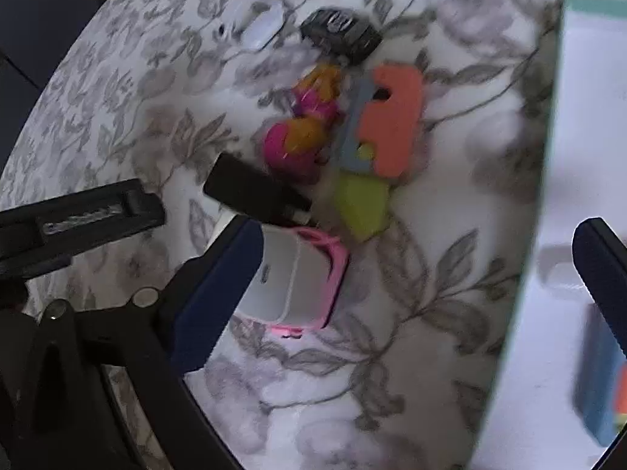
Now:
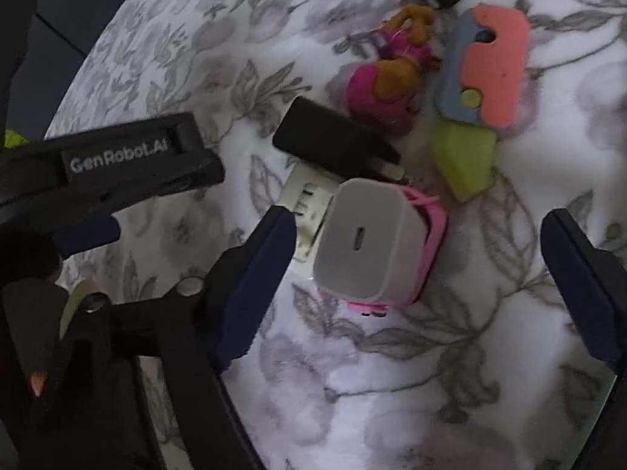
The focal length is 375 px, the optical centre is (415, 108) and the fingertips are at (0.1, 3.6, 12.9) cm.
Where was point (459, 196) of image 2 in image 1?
[358, 236]
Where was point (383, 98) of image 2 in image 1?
[292, 153]
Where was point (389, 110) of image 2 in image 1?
[298, 164]
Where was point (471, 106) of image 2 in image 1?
[366, 158]
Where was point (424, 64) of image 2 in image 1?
[330, 119]
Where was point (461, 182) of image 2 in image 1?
[359, 225]
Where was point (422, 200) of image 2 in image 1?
[325, 240]
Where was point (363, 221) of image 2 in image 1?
[268, 260]
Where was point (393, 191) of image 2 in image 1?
[290, 236]
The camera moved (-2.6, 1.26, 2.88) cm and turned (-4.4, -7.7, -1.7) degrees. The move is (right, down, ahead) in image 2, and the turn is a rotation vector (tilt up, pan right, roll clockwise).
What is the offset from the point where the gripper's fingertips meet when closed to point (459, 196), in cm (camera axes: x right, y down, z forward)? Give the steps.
In image 1: (358, 236)
Lens distortion: too large to triangulate
Estimated depth ≈ 16.6 cm
Right of the camera = (x - centre x) * depth / focal length = (459 - 415) * 16.6 / 375 = 1.9 cm
Down from the camera = (y - centre y) * depth / focal length = (196 - 108) * 16.6 / 375 = 3.9 cm
From the fingertips = (right, down, depth) - fingertips = (1.9, 3.9, 16.6) - (0.1, 3.6, 12.9) = (1.8, 0.3, 3.7) cm
Between the fingers? no
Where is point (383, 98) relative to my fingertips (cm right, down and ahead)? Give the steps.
In image 1: (292, 153)
Lens distortion: too large to triangulate
Estimated depth ≈ 17.8 cm
Right of the camera = (x - centre x) * depth / focal length = (383 - 415) * 17.8 / 375 = -1.5 cm
Down from the camera = (y - centre y) * depth / focal length = (98 - 108) * 17.8 / 375 = -0.5 cm
From the fingertips = (right, down, depth) - fingertips = (-1.5, -0.5, 17.8) - (0.1, 3.6, 12.9) = (-1.6, -4.1, 4.9) cm
Between the fingers? no
